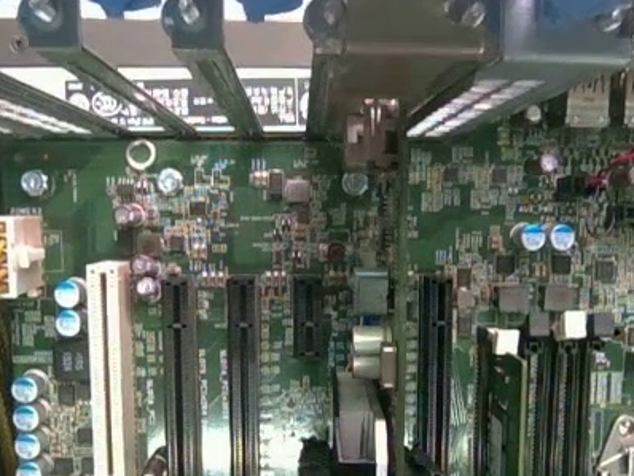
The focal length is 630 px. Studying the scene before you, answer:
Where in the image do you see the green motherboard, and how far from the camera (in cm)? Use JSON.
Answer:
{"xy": [271, 344], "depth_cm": 20.2}

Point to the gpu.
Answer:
(363, 424)

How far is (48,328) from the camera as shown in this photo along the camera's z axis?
200 mm

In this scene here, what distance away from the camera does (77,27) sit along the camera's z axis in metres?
0.090

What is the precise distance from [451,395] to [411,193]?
0.222 feet

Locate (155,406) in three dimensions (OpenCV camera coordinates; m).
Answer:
(-0.052, 0.055, 0.201)

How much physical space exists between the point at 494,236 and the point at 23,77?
144mm

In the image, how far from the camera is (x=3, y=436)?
0.650 ft

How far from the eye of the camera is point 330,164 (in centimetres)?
20.1

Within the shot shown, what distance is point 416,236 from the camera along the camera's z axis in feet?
0.664

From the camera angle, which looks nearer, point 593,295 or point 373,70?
point 373,70

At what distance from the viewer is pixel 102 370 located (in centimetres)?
19.0

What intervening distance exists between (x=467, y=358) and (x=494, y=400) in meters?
0.016

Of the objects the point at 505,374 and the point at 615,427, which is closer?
the point at 505,374

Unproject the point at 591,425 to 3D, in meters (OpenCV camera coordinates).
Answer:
(0.093, 0.064, 0.206)

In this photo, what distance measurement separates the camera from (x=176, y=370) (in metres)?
0.201

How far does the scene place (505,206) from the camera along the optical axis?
203 mm

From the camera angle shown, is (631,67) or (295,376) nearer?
(631,67)

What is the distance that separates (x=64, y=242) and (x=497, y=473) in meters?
0.155
